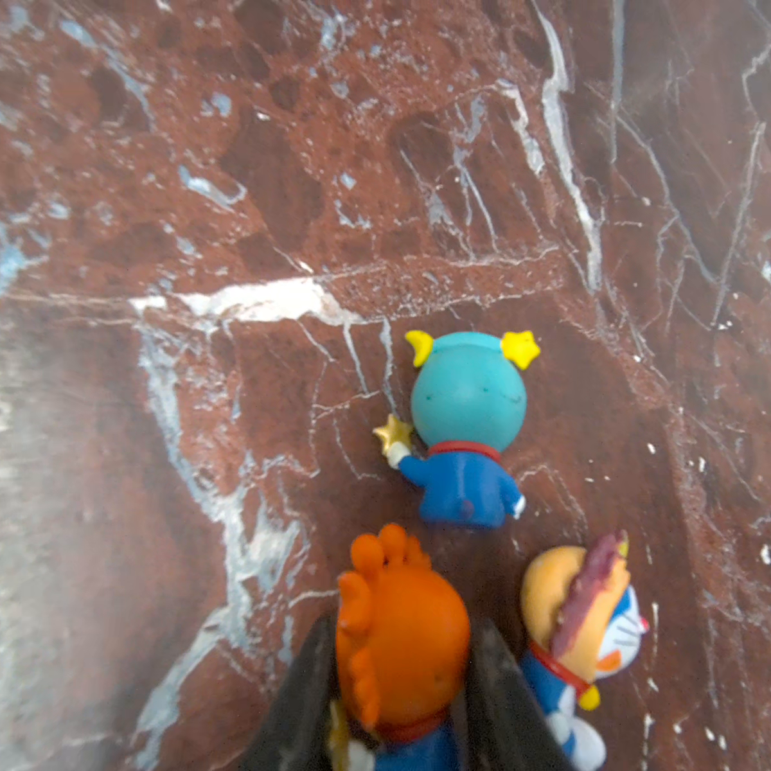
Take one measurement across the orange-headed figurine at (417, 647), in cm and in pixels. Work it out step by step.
Real size ≈ 2.5 cm
Edges: (336, 647), (468, 647)
Size in pixels = 468 - 336 = 132 px
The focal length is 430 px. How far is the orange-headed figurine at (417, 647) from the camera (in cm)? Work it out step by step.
Depth = focal length * real size / size in pixels = 430 * 2.5 / 132 = 8.1 cm
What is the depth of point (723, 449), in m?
0.168
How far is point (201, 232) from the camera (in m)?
0.110
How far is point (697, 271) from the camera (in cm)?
18.6
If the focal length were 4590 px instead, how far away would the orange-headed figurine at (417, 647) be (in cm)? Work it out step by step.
Depth = focal length * real size / size in pixels = 4590 * 2.5 / 132 = 86.9 cm
